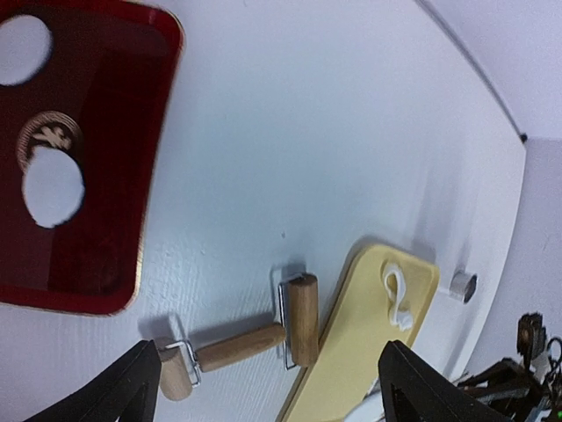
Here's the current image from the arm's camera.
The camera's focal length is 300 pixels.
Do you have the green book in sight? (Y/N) N.
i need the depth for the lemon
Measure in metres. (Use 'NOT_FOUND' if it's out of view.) NOT_FOUND
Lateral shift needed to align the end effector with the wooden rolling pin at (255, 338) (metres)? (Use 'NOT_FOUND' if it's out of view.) Approximately 0.018 metres to the left.
